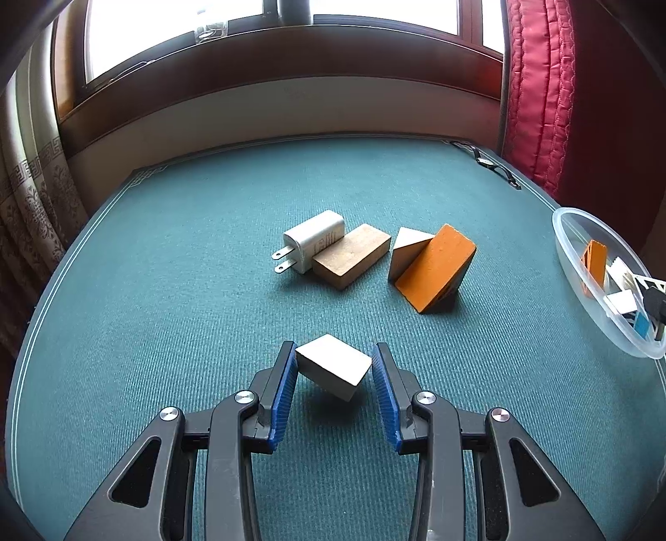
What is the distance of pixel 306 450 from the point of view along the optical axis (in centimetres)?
10.6

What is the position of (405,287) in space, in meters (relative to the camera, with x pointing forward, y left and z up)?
(0.172, -0.049, -0.004)

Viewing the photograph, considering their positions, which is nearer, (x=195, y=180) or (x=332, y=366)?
(x=332, y=366)

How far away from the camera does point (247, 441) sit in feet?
0.214

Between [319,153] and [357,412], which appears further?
[319,153]

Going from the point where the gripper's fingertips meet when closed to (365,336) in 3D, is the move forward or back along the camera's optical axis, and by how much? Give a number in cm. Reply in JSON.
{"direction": "forward", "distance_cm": 2.1}

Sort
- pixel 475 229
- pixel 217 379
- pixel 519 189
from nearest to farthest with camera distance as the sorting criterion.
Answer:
1. pixel 217 379
2. pixel 475 229
3. pixel 519 189

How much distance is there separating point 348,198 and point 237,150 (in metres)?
0.272

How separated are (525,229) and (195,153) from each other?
55.4cm

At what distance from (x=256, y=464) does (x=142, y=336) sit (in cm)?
12.2

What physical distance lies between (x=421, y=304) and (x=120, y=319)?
0.234 m

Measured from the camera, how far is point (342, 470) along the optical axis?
99 millimetres

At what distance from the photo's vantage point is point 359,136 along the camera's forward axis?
0.421 m

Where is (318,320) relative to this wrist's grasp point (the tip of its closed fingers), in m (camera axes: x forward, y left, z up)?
(0.029, 0.009, 0.011)

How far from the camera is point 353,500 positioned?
0.088 meters

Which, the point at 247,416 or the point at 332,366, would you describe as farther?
the point at 332,366

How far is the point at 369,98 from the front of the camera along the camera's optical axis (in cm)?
40.5

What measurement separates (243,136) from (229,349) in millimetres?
440

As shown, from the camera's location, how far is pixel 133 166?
0.389m

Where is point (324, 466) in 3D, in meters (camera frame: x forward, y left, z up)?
(0.100, 0.004, -0.089)

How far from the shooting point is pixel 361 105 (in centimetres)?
41.3

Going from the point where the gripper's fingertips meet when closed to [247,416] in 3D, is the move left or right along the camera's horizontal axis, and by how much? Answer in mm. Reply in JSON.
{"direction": "left", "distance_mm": 28}

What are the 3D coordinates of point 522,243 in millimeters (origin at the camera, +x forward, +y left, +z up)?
(215, -199, 41)

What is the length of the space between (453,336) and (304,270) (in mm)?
111

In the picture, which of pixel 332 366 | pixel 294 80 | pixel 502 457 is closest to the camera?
pixel 502 457

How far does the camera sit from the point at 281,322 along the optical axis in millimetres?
158

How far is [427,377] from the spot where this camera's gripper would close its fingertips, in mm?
57
